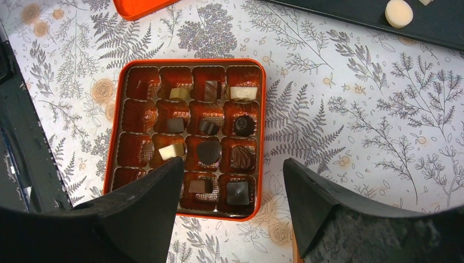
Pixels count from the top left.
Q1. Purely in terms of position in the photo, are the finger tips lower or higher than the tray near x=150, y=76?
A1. lower

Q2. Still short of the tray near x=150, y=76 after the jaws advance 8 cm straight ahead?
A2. yes

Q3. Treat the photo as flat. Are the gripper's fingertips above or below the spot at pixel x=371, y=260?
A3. above

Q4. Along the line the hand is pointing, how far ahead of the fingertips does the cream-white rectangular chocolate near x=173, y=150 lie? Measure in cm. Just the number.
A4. 9.2

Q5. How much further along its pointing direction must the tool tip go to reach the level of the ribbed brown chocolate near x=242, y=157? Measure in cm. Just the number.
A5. 8.8

